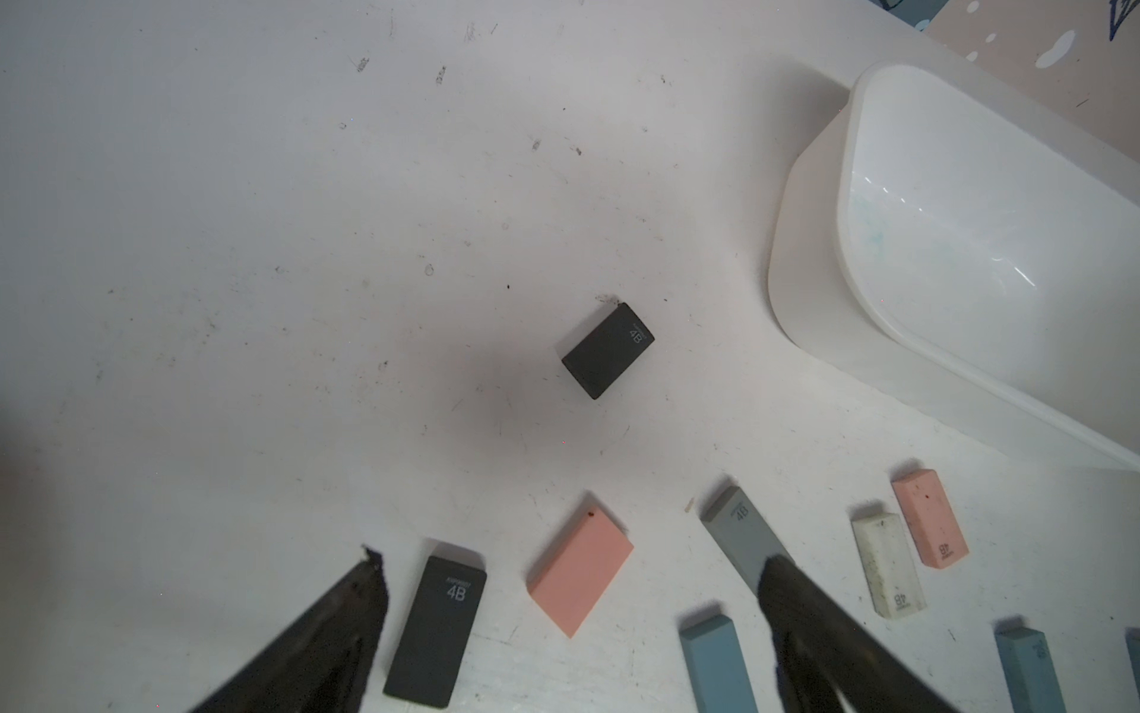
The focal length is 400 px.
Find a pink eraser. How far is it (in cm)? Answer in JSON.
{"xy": [940, 543], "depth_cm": 22.0}
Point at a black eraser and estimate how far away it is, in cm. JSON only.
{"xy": [603, 355], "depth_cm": 19.9}
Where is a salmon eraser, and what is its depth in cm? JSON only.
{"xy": [588, 560], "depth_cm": 17.5}
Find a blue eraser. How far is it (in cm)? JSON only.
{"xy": [718, 674], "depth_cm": 17.7}
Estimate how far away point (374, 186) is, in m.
0.201
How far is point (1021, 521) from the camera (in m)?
0.249
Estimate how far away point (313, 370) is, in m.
0.175
